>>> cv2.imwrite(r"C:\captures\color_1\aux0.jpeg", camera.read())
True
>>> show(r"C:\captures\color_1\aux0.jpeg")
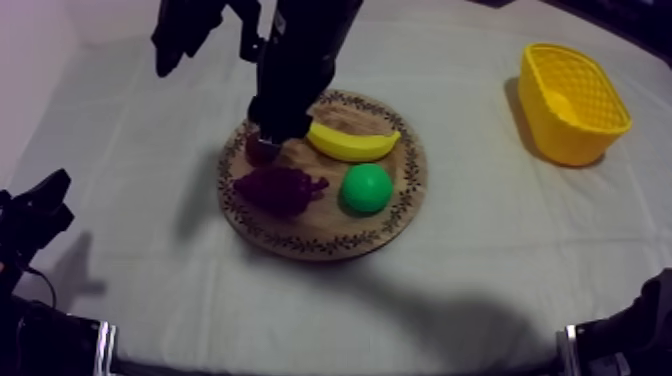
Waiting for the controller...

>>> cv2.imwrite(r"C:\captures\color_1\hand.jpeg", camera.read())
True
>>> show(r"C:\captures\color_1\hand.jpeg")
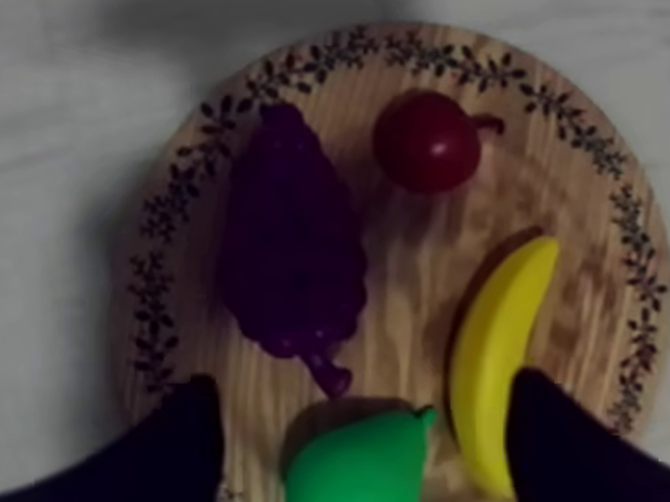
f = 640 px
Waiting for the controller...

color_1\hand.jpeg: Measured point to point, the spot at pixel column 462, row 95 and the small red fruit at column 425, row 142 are 53 mm apart.
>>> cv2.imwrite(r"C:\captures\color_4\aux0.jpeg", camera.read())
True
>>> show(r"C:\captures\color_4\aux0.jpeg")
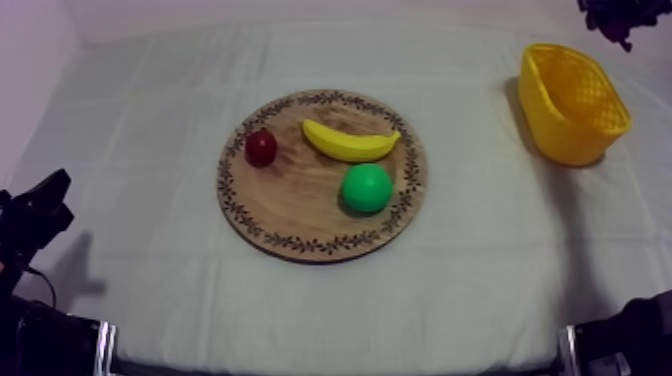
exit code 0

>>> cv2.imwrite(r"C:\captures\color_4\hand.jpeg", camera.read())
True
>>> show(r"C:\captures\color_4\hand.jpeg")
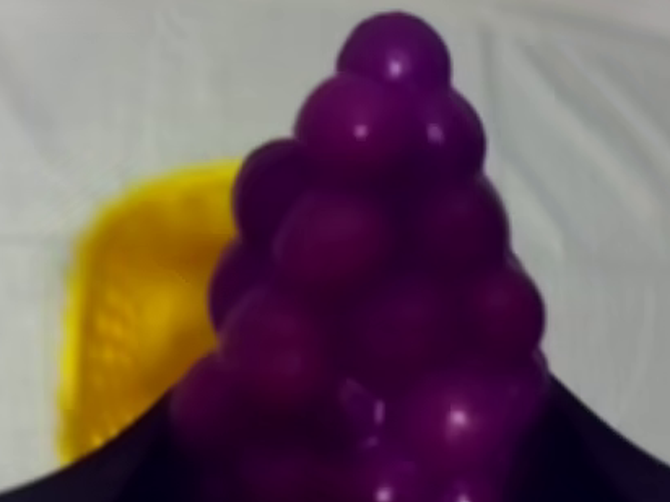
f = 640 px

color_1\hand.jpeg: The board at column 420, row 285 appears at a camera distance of 319 mm.
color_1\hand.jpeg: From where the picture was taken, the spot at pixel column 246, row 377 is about 304 mm away.
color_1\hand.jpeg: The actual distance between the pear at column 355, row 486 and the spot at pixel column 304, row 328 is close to 74 mm.
